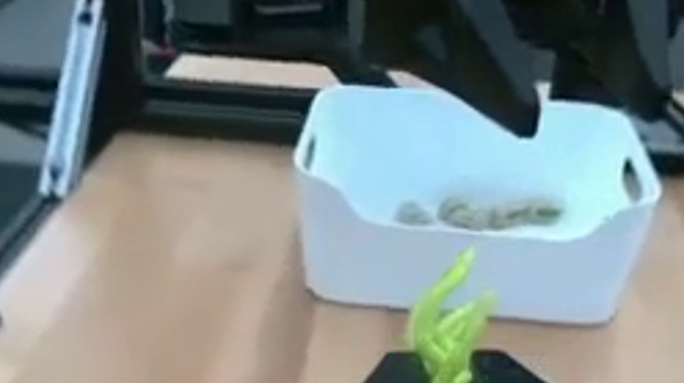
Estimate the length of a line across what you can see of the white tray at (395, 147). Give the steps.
True size ≈ 18.4 cm
Opposite edges: (298, 188), (649, 220)
Size in pixels = √((649 - 298)² + (220 - 188)²) = 352 px
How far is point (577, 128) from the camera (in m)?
0.582
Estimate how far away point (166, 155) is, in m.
0.668
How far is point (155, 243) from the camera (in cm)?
56.2
